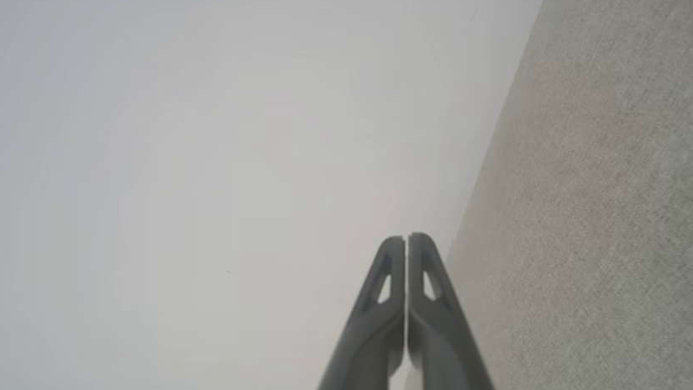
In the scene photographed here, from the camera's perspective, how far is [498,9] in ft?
1.631

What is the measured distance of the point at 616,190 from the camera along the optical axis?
0.191 m

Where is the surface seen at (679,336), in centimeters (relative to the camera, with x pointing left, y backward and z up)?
(-12.9, -14.7, -5.6)

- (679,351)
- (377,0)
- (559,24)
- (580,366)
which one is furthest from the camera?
(377,0)

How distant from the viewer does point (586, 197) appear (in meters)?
0.214

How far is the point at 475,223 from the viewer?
395 mm

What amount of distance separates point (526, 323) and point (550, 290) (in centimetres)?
3.6

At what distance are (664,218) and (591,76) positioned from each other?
10.5cm

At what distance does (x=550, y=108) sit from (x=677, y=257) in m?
0.149

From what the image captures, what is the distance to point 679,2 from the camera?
163 mm

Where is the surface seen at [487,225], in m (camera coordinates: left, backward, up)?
(-0.126, -0.359, -0.028)

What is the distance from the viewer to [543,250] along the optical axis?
25.4 cm

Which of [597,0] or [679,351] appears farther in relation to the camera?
[597,0]

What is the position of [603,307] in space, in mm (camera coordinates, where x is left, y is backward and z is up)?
(-126, -191, -55)

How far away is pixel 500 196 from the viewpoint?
34.3 centimetres

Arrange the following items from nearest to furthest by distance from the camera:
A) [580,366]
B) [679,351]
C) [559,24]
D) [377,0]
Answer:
[679,351]
[580,366]
[559,24]
[377,0]

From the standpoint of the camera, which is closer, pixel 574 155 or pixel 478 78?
pixel 574 155

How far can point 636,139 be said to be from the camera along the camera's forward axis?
0.181m

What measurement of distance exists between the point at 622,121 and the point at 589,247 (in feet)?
0.222

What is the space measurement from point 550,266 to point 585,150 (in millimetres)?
73

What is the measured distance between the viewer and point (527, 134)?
12.16 inches

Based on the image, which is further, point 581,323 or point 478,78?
point 478,78

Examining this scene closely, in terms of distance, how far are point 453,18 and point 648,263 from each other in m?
0.424
